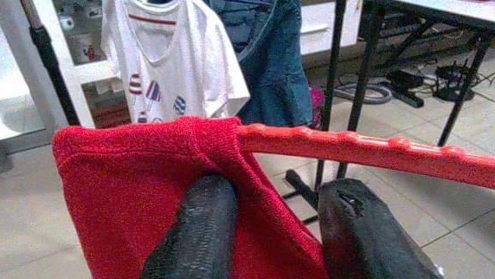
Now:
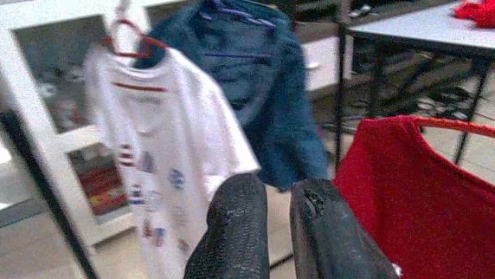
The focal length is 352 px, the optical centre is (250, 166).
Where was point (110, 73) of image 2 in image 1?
[126, 6]
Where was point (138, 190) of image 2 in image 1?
[144, 117]
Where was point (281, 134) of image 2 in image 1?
[273, 77]
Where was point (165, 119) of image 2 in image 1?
[173, 50]
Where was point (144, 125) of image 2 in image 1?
[154, 55]
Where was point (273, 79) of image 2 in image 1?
[270, 25]
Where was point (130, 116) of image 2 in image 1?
[141, 47]
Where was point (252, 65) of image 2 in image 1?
[253, 11]
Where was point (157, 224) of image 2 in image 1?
hidden
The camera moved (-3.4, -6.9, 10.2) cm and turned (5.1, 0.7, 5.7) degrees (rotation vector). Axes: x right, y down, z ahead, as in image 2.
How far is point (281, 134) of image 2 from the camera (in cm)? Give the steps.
In image 1: (273, 77)
Lens distortion: small
Without the rotation = (273, 77) rotated by (-5.1, -0.7, -5.7) degrees = (261, 108)
Disparity in y = 108 - 134 = -26 px
Pixels from centre = 108 - 166 = -58 px
Depth = (focal length * move down - pixels from centre * move ahead) / disparity = (352 * (-6.9) - (-58) * 10.2) / (-26) = (-2428.8 - (-591.6)) / (-26) = -1837.2 / (-26) = 70.7 cm
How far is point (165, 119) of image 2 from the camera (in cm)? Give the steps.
In image 1: (173, 50)
Lens distortion: small
Without the rotation = (173, 50) rotated by (-5.1, -0.7, -5.7) degrees = (161, 92)
Disparity in y = 92 - 119 = -27 px
Pixels from centre = 92 - 166 = -74 px
Depth = (focal length * move down - pixels from centre * move ahead) / disparity = (352 * (-6.9) - (-74) * 10.2) / (-27) = (-2428.8 - (-754.8)) / (-27) = -1674 / (-27) = 62.0 cm
